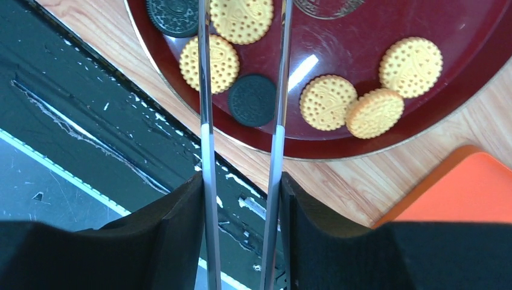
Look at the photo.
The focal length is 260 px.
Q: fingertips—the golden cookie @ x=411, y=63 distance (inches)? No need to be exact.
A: Distance is 7 inches.
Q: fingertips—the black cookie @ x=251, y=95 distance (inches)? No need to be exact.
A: Distance is 4 inches.
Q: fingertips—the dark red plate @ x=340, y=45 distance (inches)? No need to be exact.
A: Distance is 6 inches.
